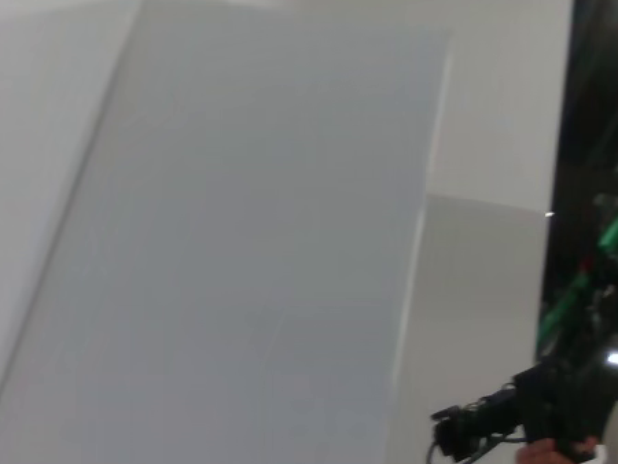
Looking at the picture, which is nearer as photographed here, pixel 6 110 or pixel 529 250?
pixel 6 110

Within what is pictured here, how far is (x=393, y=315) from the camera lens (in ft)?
2.851

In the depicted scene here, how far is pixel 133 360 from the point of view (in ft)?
2.778

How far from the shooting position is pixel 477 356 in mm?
1903

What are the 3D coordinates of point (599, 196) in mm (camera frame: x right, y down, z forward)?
(1933, -230, 5687)

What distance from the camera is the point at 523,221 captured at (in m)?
2.077

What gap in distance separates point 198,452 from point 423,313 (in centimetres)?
121.0

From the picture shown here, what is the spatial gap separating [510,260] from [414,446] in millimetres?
527

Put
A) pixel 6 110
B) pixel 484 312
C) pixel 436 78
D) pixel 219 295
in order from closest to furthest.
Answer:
1. pixel 6 110
2. pixel 219 295
3. pixel 436 78
4. pixel 484 312

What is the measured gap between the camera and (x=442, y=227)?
6.799 feet

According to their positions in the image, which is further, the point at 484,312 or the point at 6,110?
the point at 484,312

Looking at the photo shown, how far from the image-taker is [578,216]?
19.022 feet

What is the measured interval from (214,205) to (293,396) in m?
0.232

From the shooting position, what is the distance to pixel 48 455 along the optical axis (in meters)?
0.808

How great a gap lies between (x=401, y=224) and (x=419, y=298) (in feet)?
3.568

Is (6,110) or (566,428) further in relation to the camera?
(566,428)

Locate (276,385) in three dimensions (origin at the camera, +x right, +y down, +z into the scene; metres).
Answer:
(-0.033, 0.155, 0.838)

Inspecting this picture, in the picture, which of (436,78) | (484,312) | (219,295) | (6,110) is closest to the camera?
(6,110)

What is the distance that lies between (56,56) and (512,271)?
1.415 m

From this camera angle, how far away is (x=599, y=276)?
1.438 m

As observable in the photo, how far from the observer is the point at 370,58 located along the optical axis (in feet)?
3.319

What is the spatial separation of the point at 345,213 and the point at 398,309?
0.408 feet

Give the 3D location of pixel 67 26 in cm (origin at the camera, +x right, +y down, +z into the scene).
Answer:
(-24.2, -20.6, 84.7)
